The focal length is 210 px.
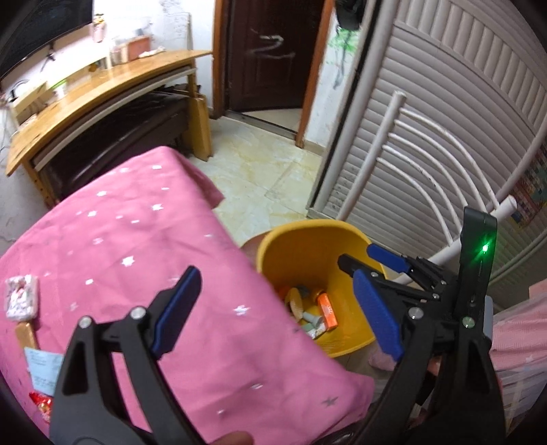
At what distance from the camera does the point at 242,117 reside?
68.74 inches

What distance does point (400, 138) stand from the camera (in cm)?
40.3

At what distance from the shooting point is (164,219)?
0.20m

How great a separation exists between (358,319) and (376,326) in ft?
1.21

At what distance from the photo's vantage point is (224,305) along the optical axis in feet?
0.53

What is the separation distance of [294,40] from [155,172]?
191.7cm

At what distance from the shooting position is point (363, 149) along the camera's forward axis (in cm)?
75.0

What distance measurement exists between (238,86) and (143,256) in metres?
1.89

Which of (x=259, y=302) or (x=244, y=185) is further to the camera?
(x=244, y=185)

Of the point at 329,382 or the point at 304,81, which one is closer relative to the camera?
the point at 329,382

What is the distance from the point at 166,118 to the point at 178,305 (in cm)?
116.4

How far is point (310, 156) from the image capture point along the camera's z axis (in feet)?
5.10

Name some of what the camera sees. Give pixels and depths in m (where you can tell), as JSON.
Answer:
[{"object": "pink star-print tablecloth", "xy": [137, 240], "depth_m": 0.183}, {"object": "yellow bin", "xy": [308, 246], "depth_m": 0.404}, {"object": "wooden desk", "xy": [103, 89]}, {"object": "red wrapper", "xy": [41, 402]}, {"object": "pink-white packet", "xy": [21, 296]}, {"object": "dark door", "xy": [270, 51], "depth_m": 1.423}]

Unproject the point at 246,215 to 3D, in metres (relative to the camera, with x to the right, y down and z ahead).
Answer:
(-0.166, -0.004, 1.153)

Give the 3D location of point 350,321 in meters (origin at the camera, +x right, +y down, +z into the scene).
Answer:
(0.165, 0.235, 0.409)

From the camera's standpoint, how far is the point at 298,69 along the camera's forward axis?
65.47 inches

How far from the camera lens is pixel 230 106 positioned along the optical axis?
1.76 m

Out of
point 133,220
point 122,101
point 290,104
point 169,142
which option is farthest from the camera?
point 290,104
